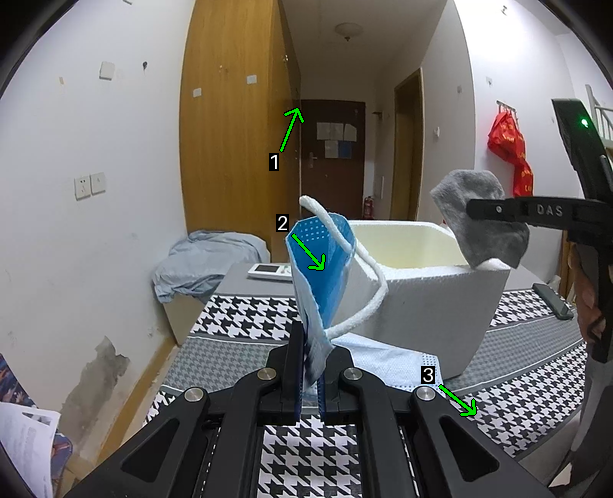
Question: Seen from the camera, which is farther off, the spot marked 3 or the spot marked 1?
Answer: spot marked 1

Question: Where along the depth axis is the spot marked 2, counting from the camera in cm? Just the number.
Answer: 10

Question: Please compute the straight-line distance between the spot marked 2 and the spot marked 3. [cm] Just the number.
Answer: 28

